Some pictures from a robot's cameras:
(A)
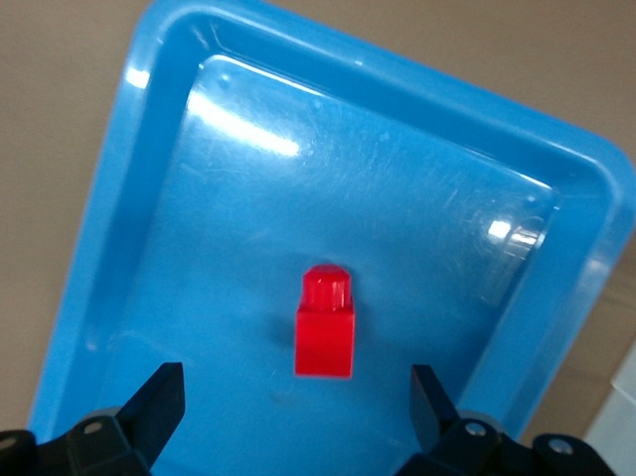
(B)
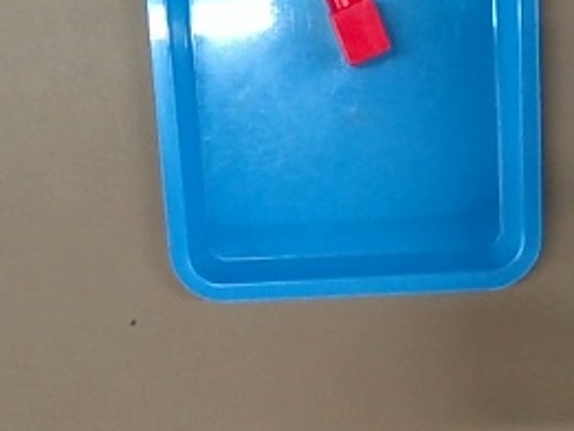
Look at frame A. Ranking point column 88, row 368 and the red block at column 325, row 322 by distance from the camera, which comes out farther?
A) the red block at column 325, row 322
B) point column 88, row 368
B) point column 88, row 368
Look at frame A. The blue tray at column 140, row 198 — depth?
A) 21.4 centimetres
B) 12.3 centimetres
A) 21.4 centimetres
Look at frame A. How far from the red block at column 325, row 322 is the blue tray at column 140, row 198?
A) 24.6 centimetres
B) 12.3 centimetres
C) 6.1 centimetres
B) 12.3 centimetres
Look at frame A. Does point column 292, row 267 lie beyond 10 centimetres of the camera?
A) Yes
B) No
A) Yes
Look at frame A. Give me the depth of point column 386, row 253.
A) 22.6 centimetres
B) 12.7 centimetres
A) 22.6 centimetres
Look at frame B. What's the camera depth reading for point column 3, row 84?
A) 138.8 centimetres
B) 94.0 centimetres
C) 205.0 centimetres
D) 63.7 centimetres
D) 63.7 centimetres
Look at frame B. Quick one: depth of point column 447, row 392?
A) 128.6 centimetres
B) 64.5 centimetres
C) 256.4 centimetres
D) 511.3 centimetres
B) 64.5 centimetres
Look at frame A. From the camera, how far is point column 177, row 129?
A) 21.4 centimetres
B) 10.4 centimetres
A) 21.4 centimetres
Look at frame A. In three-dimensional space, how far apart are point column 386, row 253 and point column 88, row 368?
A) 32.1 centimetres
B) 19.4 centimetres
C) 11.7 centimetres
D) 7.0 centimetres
B) 19.4 centimetres
